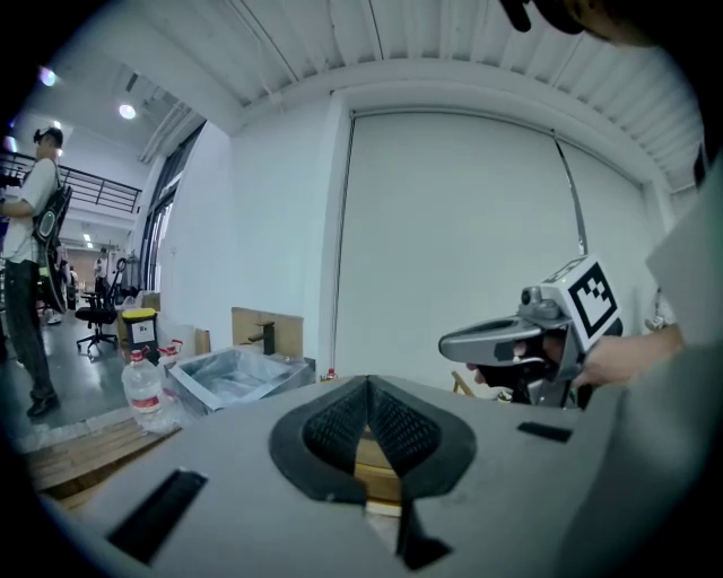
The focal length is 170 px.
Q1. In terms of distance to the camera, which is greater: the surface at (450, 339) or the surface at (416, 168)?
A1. The surface at (416, 168).

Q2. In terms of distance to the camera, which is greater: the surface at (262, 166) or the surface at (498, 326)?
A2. The surface at (262, 166).

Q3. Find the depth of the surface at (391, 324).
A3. About 943mm.

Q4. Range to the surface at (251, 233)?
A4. About 1013mm.

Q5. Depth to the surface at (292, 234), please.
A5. About 929mm.

